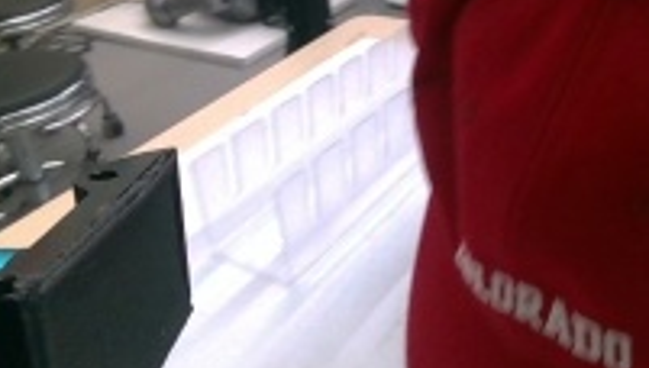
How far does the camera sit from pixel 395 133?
49.3cm

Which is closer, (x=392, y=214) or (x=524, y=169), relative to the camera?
(x=524, y=169)

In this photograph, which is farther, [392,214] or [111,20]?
[111,20]

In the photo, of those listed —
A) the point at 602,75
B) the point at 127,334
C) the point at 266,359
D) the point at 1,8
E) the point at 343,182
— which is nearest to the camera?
the point at 127,334

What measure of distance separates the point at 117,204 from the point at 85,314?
0.014 meters

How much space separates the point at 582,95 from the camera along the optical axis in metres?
0.166

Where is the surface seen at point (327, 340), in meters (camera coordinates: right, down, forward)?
(0.003, 0.084, 0.381)

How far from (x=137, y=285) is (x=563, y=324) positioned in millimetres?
144

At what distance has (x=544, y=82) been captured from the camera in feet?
0.562

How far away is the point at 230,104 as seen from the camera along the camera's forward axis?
688 mm

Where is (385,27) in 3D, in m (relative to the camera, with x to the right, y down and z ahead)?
(0.072, -0.182, 0.805)

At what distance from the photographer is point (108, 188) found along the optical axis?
9.1cm

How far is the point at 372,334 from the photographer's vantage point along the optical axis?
1.253ft

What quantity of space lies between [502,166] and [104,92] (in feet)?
7.273

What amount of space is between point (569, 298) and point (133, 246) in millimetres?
140

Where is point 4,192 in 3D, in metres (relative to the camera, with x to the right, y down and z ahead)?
(-0.723, 0.017, 1.666)

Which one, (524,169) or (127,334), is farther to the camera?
(524,169)

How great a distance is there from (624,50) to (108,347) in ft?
0.438

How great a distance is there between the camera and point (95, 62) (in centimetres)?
247.4

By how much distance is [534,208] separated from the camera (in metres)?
0.182

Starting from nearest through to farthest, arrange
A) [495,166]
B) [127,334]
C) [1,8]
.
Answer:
[127,334], [495,166], [1,8]

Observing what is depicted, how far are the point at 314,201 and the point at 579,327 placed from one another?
0.248 metres

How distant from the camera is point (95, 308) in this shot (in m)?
0.078
